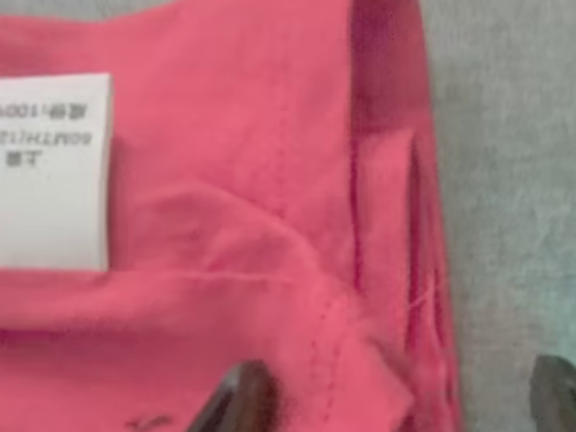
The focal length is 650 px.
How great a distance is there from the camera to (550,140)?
4.62 inches

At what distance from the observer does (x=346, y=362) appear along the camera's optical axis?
9.0 cm

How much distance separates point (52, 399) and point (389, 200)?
63 millimetres

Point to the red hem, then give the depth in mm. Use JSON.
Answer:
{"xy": [389, 419], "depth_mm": 83}

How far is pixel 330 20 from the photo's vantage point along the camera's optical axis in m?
0.115

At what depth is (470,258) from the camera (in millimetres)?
109

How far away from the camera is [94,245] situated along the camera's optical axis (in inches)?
4.24

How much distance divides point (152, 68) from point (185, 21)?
11 mm

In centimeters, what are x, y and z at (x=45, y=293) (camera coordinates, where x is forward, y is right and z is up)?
(10.9, -3.8, -1.3)

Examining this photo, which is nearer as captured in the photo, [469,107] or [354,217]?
[354,217]

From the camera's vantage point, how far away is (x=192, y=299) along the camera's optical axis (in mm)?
103

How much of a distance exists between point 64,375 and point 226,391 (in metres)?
0.033

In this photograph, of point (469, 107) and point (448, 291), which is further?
point (469, 107)

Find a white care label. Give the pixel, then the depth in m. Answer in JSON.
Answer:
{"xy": [21, 173], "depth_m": 0.110}

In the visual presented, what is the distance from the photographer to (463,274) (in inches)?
4.26

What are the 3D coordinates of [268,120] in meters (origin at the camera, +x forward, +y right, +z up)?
(0.112, -0.003, 0.015)

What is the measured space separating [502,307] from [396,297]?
0.019 metres

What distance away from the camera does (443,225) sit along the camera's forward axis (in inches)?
4.48

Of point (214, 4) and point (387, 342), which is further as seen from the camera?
point (214, 4)
